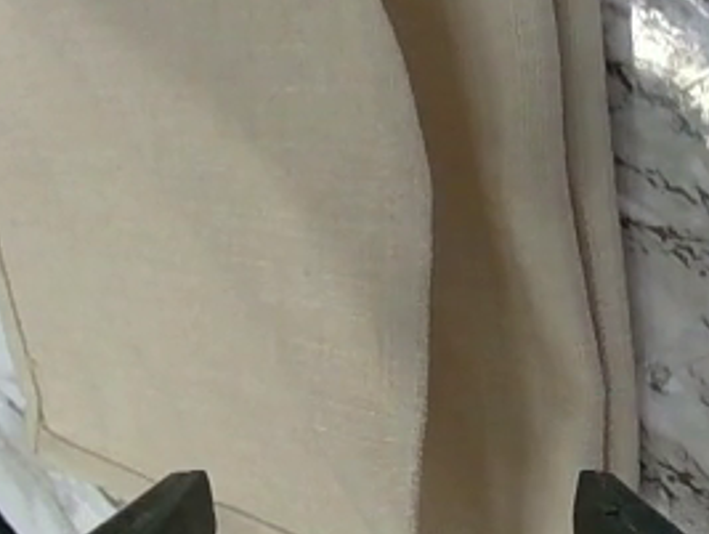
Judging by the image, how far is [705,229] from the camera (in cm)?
18.6

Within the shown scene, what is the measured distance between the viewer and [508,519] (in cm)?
22.8

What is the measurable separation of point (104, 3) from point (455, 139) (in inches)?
4.61

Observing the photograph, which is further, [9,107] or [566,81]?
[9,107]

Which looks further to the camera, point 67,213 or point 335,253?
point 67,213

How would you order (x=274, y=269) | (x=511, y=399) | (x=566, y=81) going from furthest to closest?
(x=274, y=269) > (x=511, y=399) > (x=566, y=81)

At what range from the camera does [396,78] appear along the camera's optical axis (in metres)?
0.198

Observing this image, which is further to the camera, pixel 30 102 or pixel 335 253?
pixel 30 102

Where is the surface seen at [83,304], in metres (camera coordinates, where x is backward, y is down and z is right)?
(-0.342, 0.012, -0.086)

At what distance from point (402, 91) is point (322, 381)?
90mm

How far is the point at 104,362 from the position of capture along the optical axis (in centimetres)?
34.4

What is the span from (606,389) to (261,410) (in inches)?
4.47

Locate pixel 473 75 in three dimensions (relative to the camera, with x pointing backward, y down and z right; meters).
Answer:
(-0.203, -0.036, 0.023)

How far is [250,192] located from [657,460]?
0.378ft

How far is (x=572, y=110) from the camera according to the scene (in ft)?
0.646

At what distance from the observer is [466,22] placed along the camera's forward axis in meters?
0.201

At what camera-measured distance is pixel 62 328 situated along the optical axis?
358mm

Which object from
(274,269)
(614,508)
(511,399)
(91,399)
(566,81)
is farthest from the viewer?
(91,399)

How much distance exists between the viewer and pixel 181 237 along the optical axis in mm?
289

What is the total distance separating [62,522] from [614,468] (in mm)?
263

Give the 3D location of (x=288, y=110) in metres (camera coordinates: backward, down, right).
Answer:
(-0.233, -0.034, -0.014)

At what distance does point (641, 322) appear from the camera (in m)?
0.201

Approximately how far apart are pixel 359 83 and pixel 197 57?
0.062 m
